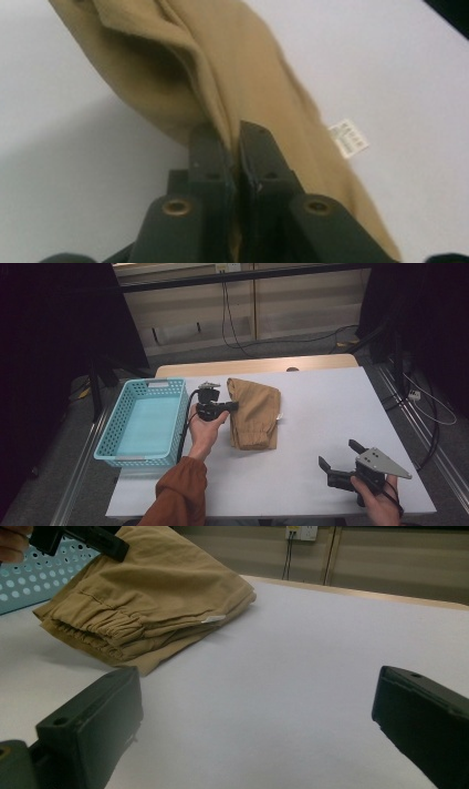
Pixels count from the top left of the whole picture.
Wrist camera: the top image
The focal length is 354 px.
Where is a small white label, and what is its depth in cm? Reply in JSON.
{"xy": [346, 136], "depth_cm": 25.7}
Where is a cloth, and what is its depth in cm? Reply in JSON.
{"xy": [206, 57], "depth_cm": 10.7}
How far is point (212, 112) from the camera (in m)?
0.102
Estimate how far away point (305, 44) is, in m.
0.306
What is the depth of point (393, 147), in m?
0.268
